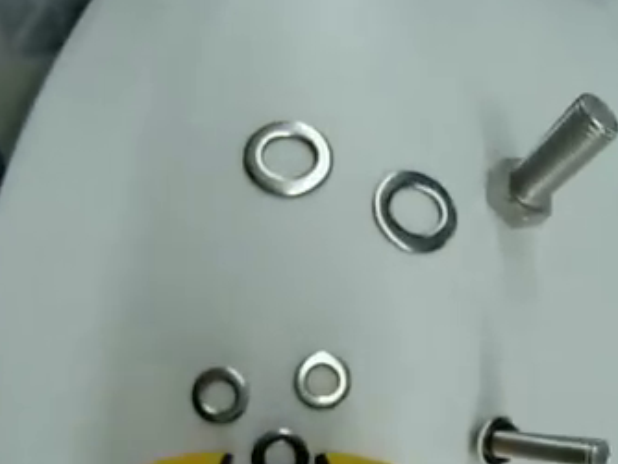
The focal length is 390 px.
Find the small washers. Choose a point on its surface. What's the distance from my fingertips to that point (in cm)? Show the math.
Where the fingertips would meet: pixel (271, 462), depth ≈ 12.5 cm
Small washers: pixel (322, 378), depth ≈ 13.0 cm
Forward = object depth − fingertip depth = 13.0 − 12.5 = 0.5 cm
Right of the fingertips ≈ 1.8 cm
Down from the fingertips ≈ -3.0 cm
Distance = √(forward² + right² + down²) = √(0.5² + 1.8² + (-3.0)²) = 3.5 cm
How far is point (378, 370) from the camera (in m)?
0.13
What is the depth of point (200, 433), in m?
0.13
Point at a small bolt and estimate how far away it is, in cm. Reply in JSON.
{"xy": [548, 450], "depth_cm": 8.3}
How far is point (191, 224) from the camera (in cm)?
14.7
